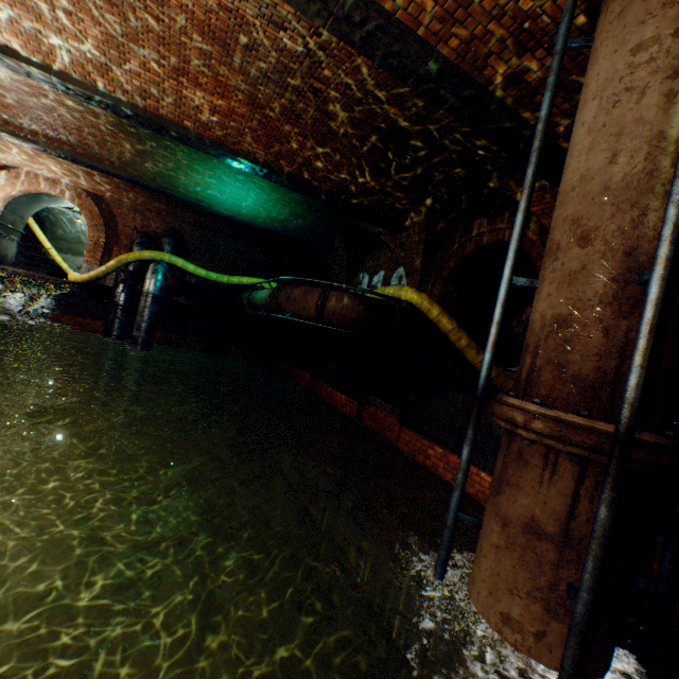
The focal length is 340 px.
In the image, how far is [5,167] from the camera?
44.1ft

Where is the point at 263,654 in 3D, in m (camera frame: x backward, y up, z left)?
(-6.02, -5.58, 1.34)

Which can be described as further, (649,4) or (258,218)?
(258,218)

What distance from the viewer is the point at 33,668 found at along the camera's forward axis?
5.28 meters

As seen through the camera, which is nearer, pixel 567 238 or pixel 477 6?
pixel 567 238

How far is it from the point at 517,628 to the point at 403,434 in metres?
4.39

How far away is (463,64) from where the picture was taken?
14.1ft

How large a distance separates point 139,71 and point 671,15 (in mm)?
7580

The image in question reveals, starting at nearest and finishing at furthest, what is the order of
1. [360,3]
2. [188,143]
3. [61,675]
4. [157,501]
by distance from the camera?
[360,3] < [61,675] < [188,143] < [157,501]

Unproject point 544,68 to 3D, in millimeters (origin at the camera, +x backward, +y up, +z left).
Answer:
(-4250, 3393, -2570)

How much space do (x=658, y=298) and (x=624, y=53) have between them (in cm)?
198

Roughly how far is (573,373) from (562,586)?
1454mm

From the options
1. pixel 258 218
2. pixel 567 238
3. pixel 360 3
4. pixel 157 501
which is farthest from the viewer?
pixel 258 218

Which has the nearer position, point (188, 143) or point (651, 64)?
point (651, 64)

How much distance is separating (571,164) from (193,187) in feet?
38.2

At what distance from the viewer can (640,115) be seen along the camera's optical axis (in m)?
2.41

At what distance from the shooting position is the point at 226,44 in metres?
5.27

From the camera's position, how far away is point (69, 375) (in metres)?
13.2

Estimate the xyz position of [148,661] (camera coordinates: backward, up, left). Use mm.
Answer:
(-5754, -5457, 3246)

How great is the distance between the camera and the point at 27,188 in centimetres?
1384

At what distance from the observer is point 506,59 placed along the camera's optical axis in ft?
13.8

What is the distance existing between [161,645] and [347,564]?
3.74 meters

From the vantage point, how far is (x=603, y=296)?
239 centimetres
